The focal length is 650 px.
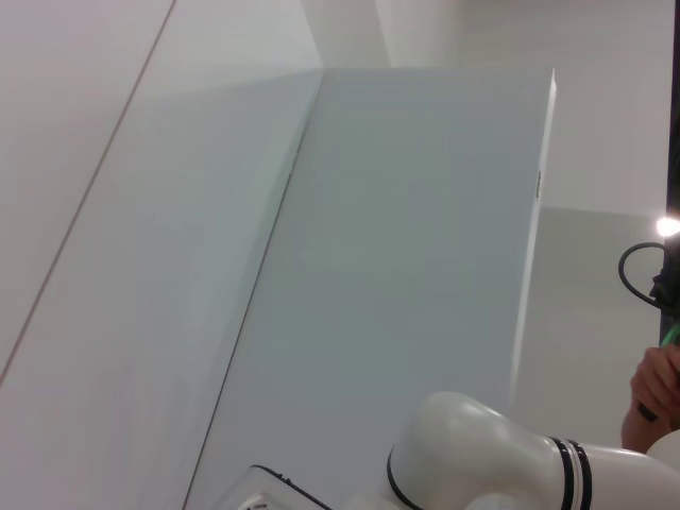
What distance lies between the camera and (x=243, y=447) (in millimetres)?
872

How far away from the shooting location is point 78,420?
658 millimetres

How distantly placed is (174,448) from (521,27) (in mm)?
2373

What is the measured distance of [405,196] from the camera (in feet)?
3.368

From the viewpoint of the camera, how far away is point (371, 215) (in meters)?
1.025

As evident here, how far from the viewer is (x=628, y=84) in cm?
238.8

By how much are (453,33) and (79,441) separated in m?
2.273

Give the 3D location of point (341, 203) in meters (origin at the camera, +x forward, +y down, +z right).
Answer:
(1.056, -0.089, 0.014)

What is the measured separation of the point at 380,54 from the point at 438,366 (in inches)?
39.84

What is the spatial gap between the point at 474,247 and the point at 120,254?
495 millimetres

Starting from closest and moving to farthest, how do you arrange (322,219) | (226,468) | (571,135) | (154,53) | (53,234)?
(53,234), (154,53), (226,468), (322,219), (571,135)

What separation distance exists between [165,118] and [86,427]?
35.5 centimetres

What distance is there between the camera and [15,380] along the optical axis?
0.579 metres

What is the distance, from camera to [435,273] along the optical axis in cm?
93.5

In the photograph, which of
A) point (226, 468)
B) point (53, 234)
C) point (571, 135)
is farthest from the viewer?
point (571, 135)

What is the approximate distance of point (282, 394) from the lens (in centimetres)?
89.7

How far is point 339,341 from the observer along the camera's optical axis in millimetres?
918

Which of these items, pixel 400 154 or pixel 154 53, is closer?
pixel 154 53

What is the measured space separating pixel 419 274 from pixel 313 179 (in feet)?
0.903

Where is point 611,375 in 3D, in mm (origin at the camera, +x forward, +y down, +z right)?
(2308, 417, 984)

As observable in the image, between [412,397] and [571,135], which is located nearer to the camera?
[412,397]

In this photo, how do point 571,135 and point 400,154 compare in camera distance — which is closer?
point 400,154

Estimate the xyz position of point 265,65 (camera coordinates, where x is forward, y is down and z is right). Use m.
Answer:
(1.002, -0.297, -0.105)
